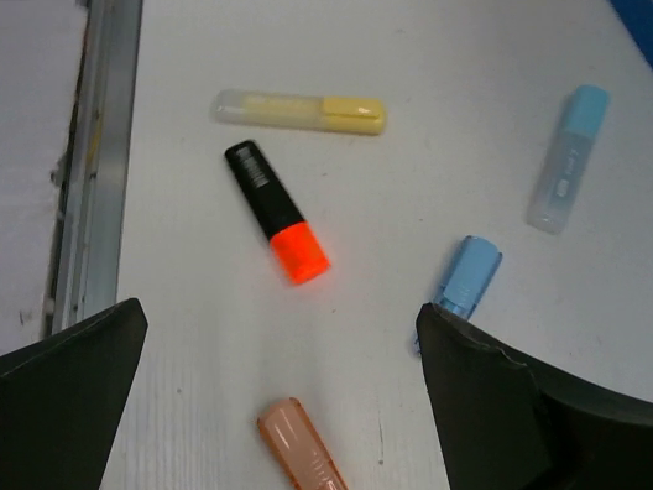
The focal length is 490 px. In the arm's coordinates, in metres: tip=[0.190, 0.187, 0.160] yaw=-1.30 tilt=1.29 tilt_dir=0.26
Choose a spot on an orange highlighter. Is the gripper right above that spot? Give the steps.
Orange highlighter: pixel (287, 429)
Spot straight below the gripper: (279, 385)
Offset right in the image ~ 0.004 m
Offset up in the image ~ -0.025 m
Image right, in the arm's axes = (cos(yaw), sin(yaw)) = (cos(-1.30), sin(-1.30)) = (0.267, -0.964)
Image up, in the arm's axes = (-sin(yaw), cos(yaw)) = (0.964, 0.267)
Move = offset right * image right + offset up * image up = 0.004 * (0.267, -0.964) + (-0.025) * (0.964, 0.267) = (-0.023, -0.011) m
Target = tip + move = (0.190, 0.187) + (-0.023, -0.011) = (0.167, 0.176) m
Length of the move = sqrt((-0.023)**2 + (-0.011)**2) = 0.025 m
Lined up (within 0.02 m)? 0.025 >= 0.02, so no
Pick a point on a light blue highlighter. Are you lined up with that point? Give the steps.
Light blue highlighter: pixel (564, 167)
Spot straight below the gripper: (279, 385)
Offset right in the image ~ 0.189 m
Offset up in the image ~ 0.142 m
Image right, in the arm's axes = (cos(yaw), sin(yaw)) = (cos(-1.30), sin(-1.30)) = (0.267, -0.964)
Image up, in the arm's axes = (-sin(yaw), cos(yaw)) = (0.964, 0.267)
Move = offset right * image right + offset up * image up = 0.189 * (0.267, -0.964) + 0.142 * (0.964, 0.267) = (0.187, -0.144) m
Target = tip + move = (0.190, 0.187) + (0.187, -0.144) = (0.377, 0.043) m
Length of the move = sqrt(0.187**2 + (-0.144)**2) = 0.236 m
Lined up (within 0.02 m)? 0.236 >= 0.02, so no
